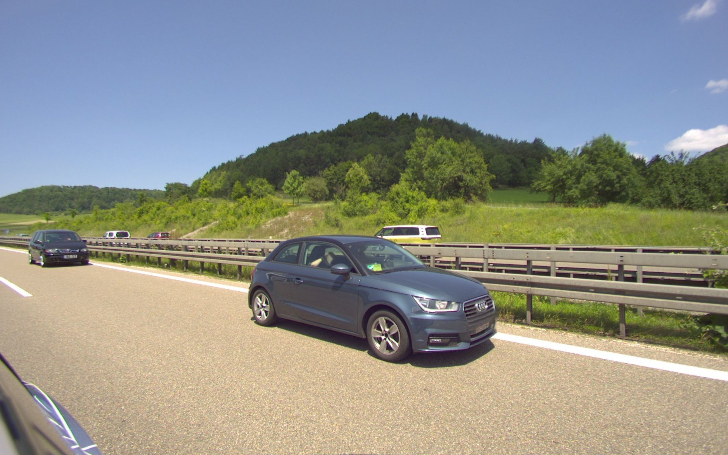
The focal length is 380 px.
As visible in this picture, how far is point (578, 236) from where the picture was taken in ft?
83.8

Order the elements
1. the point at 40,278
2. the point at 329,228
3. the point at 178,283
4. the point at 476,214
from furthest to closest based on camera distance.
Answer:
the point at 329,228 → the point at 476,214 → the point at 40,278 → the point at 178,283

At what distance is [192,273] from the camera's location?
14668 millimetres

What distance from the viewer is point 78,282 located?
1159 centimetres

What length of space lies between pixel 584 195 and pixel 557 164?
640cm

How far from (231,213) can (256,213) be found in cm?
1229

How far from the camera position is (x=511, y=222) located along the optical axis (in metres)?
31.4

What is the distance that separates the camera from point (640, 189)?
5228cm

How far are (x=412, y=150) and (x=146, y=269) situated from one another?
178ft

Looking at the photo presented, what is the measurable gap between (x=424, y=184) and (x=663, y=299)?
58768mm

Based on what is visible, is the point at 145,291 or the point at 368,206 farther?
the point at 368,206

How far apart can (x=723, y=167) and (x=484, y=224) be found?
34.6 metres

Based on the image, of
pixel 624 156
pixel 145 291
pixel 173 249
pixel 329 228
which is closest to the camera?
pixel 145 291

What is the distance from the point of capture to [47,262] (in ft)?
54.8

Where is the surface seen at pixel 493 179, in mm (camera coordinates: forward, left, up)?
(54386, -19454, 6525)

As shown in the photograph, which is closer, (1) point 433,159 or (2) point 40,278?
(2) point 40,278

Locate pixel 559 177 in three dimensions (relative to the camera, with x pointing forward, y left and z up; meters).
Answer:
(50.70, -27.00, 6.35)

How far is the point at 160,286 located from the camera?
412 inches

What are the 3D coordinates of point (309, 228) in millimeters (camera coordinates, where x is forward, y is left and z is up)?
(47686, 6171, -273)

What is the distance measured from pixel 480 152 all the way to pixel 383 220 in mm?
23670

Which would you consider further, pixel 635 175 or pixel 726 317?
pixel 635 175

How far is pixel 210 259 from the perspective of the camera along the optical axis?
43.2ft

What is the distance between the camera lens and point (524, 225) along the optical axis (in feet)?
99.3
